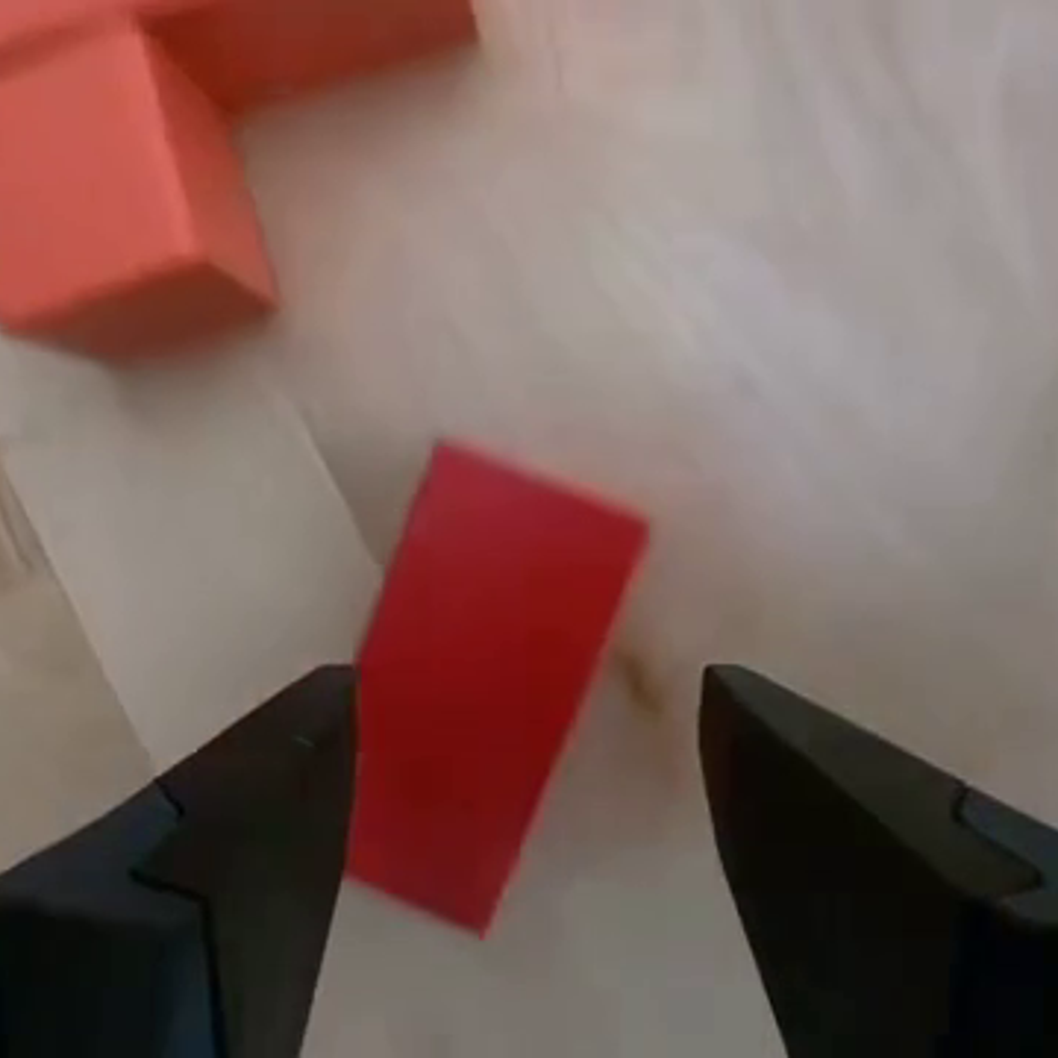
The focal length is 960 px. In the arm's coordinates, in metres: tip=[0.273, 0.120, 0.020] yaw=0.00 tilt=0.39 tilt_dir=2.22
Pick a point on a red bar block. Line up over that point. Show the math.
Red bar block: at (483, 683)
Spot straight below the gripper: (545, 676)
Offset right in the image ≈ -0.008 m
Offset up in the image ≈ -0.001 m
Image right, in the arm's axes = (cos(yaw), sin(yaw)) = (cos(0.00), sin(0.00)) = (1.000, 0.000)
Image up, in the arm's axes = (-sin(yaw), cos(yaw)) = (0.000, 1.000)
Move = offset right × image right + offset up × image up = -0.008 × (1.000, 0.000) + (-0.001) × (0.000, 1.000) = (-0.008, -0.001) m
Goal = tip + move = (0.273, 0.120) + (-0.008, -0.001) = (0.265, 0.119) m
Length of the move = √((-0.008)² + (-0.001)²) = 0.008 m
Lined up before moving (within 0.02 m)? 0.008 < 0.02, so yes
